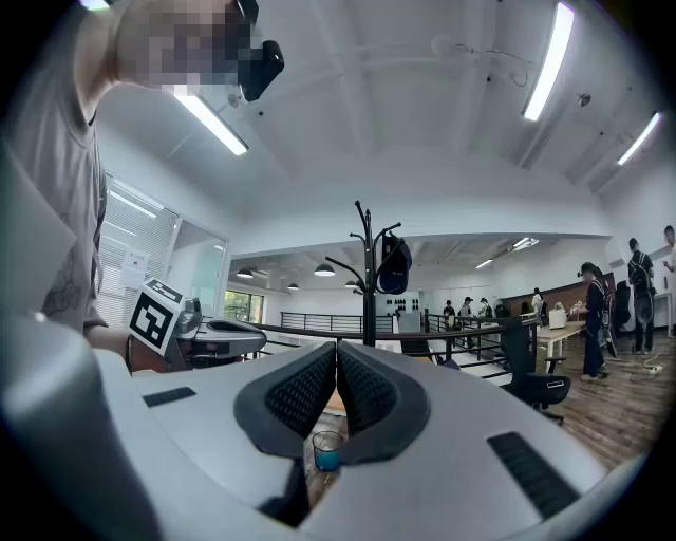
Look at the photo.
**For pixel (341,123) and the bag located at (393,265), which is farther from the camera?
A: pixel (341,123) B: the bag located at (393,265)**
A

**Is pixel (455,178) nearer than 3 metres to the camera or not?
A: No B: Yes**
B

**How far does the camera sit from pixel (228,152)?
A: 1.17 metres B: 1.94 metres**
B

**Under 1.1 metres from the camera, pixel (446,209)?
A: No B: Yes**
A

**Give me the depth of pixel (220,278).
A: 2.41 metres B: 1.07 metres C: 3.62 metres D: 1.61 metres**
A

